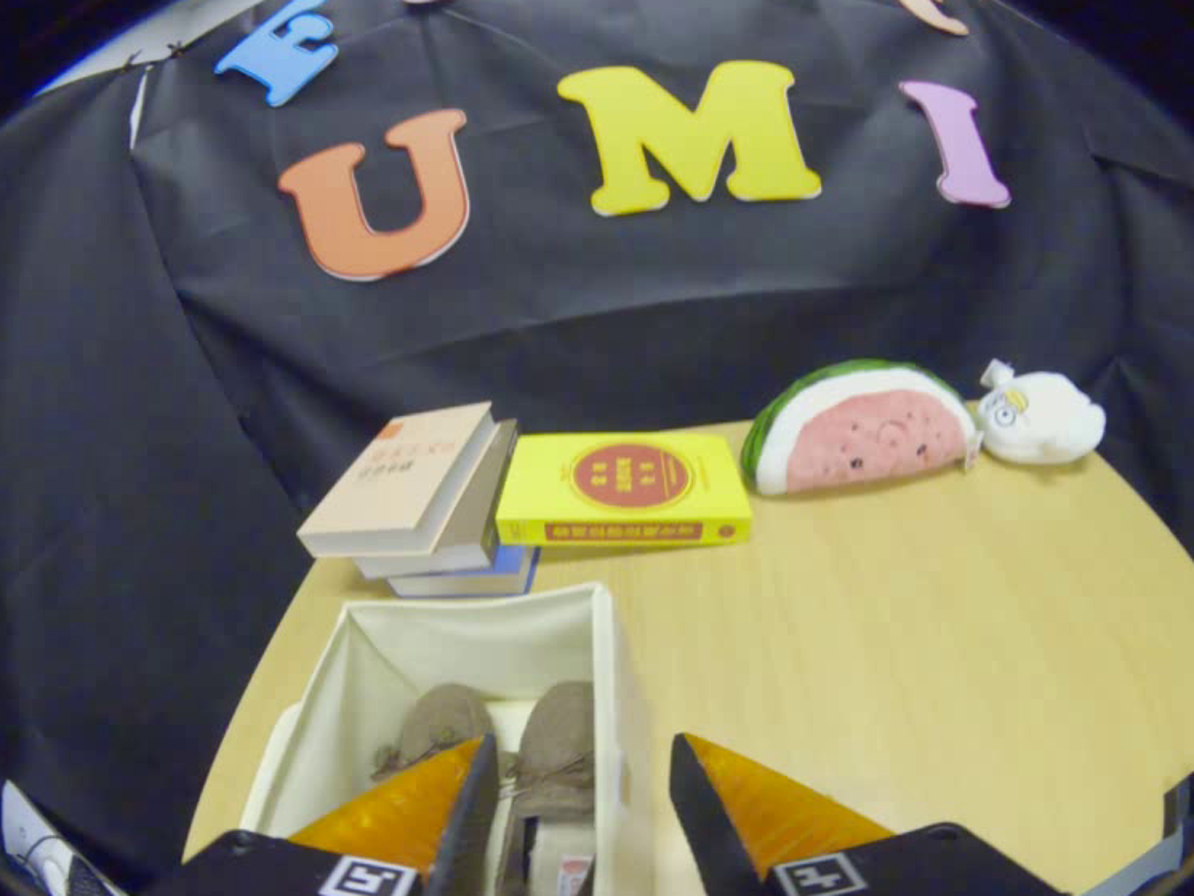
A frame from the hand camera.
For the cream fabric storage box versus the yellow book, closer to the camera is the cream fabric storage box.
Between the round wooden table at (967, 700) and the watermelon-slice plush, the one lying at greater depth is the watermelon-slice plush.
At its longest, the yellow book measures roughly 26.2 cm.
